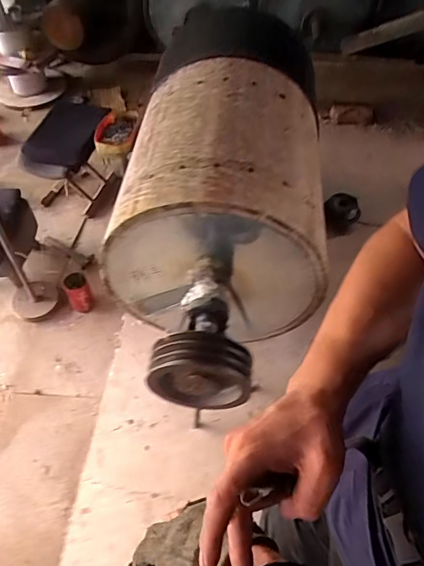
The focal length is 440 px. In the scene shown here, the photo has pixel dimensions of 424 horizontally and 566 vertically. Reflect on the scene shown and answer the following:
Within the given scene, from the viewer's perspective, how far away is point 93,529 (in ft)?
3.869

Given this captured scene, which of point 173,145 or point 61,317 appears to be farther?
point 61,317

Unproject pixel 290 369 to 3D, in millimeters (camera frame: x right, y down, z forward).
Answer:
(261, 289, 1472)

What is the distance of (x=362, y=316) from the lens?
0.410 meters

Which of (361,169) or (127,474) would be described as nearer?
(127,474)

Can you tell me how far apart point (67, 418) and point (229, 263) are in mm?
713

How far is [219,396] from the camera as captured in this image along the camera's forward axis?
106.3cm

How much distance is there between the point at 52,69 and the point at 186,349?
2069 mm

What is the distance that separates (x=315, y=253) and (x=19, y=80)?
184.9 centimetres

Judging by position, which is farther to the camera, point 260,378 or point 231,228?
point 260,378

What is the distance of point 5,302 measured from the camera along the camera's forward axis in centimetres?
159.3

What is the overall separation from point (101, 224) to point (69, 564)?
1.229 metres

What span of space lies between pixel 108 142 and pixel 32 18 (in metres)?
1.144

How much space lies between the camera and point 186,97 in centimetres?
123.6

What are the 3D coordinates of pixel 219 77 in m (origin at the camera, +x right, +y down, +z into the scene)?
(0.020, -0.588, 1.266)

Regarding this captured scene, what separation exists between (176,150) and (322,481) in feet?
3.032

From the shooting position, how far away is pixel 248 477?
1.054 feet

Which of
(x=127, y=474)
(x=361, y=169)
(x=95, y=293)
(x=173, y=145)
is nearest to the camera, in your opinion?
(x=173, y=145)

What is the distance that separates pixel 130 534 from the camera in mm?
1173

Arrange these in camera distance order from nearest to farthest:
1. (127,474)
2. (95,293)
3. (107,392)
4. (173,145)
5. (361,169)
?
1. (173,145)
2. (127,474)
3. (107,392)
4. (95,293)
5. (361,169)

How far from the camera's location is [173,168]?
103.4 cm

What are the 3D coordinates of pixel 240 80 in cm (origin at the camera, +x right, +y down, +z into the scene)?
(8.2, -58.1, 127.1)

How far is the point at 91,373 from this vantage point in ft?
4.835
